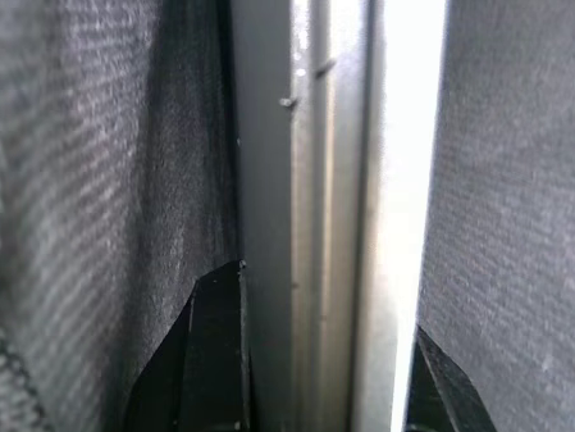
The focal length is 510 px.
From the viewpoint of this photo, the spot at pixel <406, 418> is 6.3 cm away.
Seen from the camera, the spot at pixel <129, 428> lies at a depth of 5.9 cm.
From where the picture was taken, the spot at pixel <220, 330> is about 6.8 cm away.
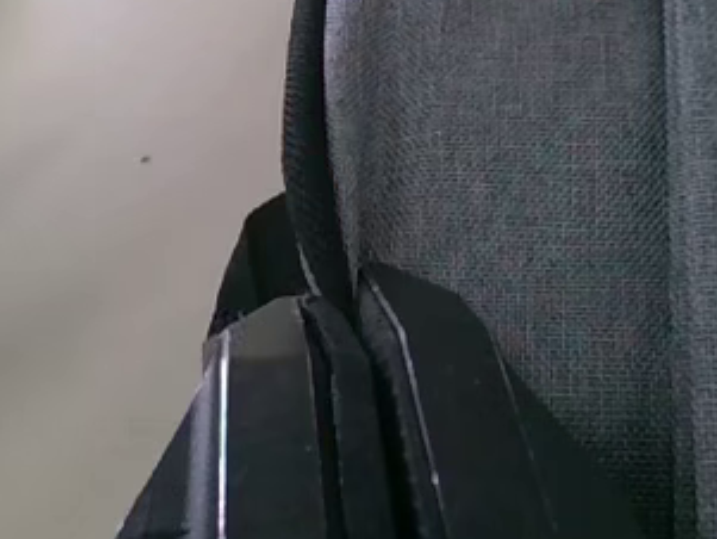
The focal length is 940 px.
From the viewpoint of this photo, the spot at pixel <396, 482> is 6.7 cm away.
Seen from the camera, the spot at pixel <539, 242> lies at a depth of 10.7 cm.
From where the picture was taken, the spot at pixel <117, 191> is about 27.4 cm away.
